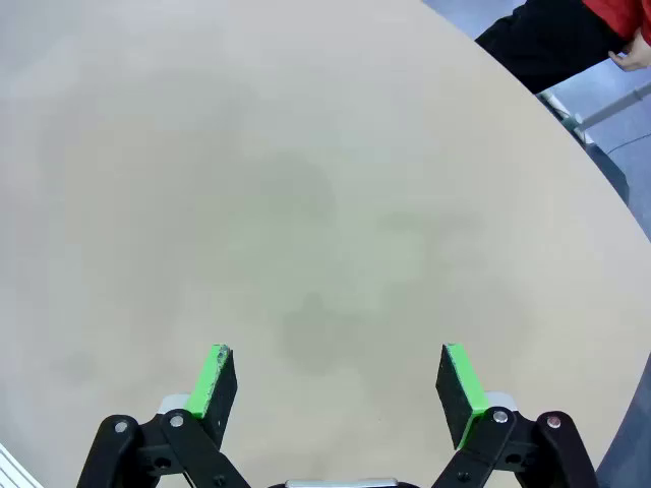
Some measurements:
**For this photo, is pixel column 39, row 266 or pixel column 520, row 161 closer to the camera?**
Pixel column 39, row 266

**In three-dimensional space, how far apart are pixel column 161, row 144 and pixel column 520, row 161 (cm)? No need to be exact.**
Approx. 32cm

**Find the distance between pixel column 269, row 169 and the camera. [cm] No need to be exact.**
Approx. 27cm

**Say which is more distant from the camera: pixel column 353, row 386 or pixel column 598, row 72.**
Pixel column 598, row 72

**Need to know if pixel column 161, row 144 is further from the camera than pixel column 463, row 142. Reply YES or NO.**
NO

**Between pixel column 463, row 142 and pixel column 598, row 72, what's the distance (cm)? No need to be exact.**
Approx. 222cm

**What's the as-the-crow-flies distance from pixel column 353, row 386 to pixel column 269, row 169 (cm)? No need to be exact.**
Approx. 17cm

